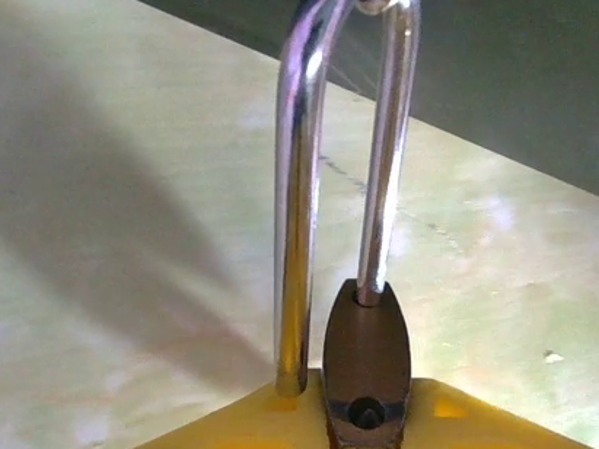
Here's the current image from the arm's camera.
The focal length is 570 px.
the padlock at (369,354) z distance from camera (meters):
0.08
distance the spot at pixel (249,416) to the painted tin box at (579,63) (meters):
0.07
farther from viewpoint the spot at pixel (174,362) vs the spot at pixel (558,423):
spot at pixel (558,423)
range to the spot at pixel (389,44) (meters):
0.07
farther from lens, the painted tin box at (579,63) or the spot at pixel (573,159):
spot at pixel (573,159)
the spot at pixel (432,387) distance from viewpoint (meters):
0.09
